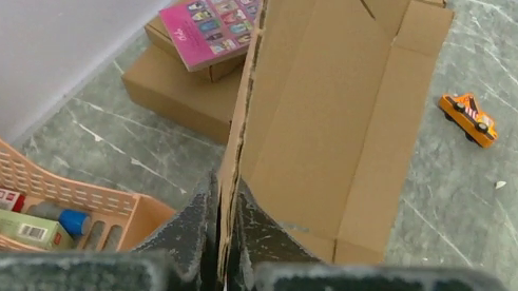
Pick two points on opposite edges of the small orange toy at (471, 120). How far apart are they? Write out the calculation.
Real size ~ 8.4 cm
Edges: (450, 95), (490, 144)
Size in the image = sqrt((490 - 450)**2 + (144 - 95)**2) = 63 px
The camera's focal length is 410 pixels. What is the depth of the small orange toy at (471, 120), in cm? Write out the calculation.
Distance = focal length * real size / size in the image = 410 * 8.4 / 63 = 54.7 cm
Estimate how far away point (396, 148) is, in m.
0.497
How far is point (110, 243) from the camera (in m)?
0.506
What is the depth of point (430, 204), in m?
0.511
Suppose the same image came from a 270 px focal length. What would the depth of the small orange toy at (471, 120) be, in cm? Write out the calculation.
Distance = focal length * real size / size in the image = 270 * 8.4 / 63 = 36.0 cm
